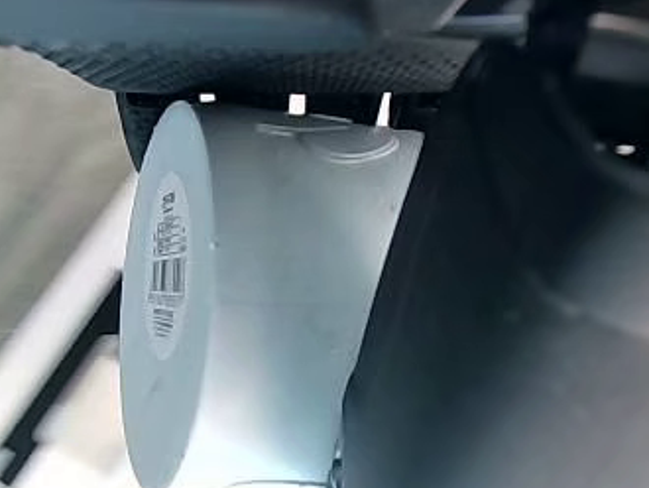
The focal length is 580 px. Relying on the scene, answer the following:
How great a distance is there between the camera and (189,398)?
0.262 feet

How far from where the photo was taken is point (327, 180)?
0.09m

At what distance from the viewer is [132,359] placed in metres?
0.11

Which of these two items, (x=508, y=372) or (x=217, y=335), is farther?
(x=217, y=335)

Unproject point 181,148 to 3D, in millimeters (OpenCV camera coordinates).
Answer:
(-24, -16, 96)

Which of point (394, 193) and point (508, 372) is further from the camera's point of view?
point (394, 193)

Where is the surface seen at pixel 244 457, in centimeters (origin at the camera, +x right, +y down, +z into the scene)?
(-1.1, 3.0, 8.1)

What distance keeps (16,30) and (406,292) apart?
47 millimetres

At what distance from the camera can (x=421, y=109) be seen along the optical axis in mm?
109

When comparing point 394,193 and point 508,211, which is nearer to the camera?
point 508,211

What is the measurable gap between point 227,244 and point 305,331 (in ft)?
0.05

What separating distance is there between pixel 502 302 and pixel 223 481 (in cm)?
5.6

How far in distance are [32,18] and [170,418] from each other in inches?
2.30

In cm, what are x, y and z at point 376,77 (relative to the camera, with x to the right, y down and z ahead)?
(0.8, -2.5, 8.9)

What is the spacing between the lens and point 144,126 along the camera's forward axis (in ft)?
0.40

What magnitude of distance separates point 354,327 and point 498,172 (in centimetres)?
3.9

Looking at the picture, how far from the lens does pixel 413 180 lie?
0.201ft

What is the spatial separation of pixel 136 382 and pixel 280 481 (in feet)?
0.12

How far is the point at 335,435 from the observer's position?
0.262 ft

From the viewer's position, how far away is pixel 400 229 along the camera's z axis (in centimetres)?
6.2

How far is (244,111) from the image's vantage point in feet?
0.32

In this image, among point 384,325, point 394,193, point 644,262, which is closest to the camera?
point 644,262

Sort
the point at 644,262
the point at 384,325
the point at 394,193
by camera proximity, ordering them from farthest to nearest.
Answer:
the point at 394,193, the point at 384,325, the point at 644,262
